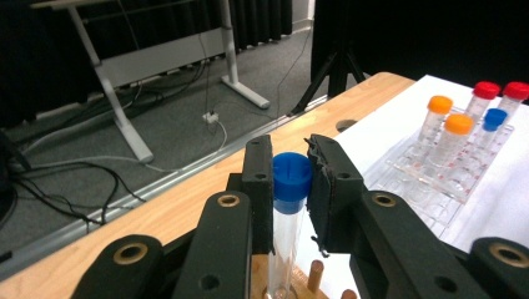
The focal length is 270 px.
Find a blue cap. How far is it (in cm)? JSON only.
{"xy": [292, 170], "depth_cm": 8.9}
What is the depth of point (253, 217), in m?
0.08
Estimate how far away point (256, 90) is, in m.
1.86
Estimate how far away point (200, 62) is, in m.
2.24
